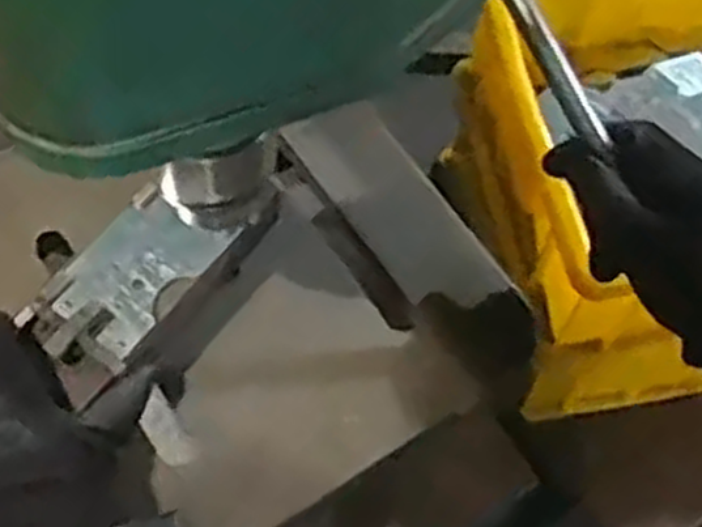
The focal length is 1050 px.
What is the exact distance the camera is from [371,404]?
1.694ft

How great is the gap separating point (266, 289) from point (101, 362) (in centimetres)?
10.1

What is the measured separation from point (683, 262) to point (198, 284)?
0.24 m

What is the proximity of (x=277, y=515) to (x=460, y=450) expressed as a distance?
263mm

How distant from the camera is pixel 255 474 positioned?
0.49 m

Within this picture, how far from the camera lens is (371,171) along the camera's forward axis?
58.2cm

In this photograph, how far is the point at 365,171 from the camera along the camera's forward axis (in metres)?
0.58

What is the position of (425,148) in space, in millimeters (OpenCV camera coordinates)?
(67, -104, 950)

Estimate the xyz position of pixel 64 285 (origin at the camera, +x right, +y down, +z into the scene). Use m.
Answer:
(-0.137, 0.011, 0.497)

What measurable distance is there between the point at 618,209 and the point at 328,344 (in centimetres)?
15.9

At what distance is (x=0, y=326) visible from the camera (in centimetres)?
47.3

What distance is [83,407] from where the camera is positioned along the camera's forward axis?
47.4 centimetres

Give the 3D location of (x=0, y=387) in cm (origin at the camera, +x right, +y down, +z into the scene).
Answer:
(-15.0, 5.3, 44.5)

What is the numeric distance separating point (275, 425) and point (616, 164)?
20.3cm

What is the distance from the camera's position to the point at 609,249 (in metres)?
0.50

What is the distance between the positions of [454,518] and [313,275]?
26.9 centimetres

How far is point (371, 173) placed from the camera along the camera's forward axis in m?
0.58

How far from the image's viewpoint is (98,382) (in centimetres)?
48.2
